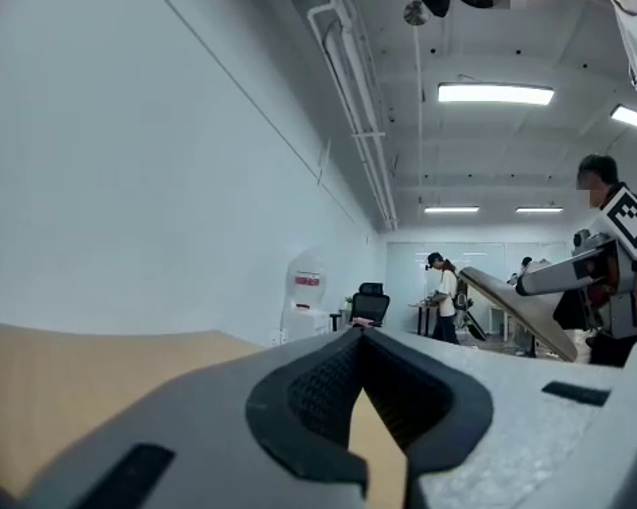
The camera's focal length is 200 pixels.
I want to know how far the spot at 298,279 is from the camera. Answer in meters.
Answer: 1.70m.
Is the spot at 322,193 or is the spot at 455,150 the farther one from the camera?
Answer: The spot at 455,150.
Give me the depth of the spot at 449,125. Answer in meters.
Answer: 2.59m.
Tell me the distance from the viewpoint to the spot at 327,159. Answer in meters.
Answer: 2.29m.
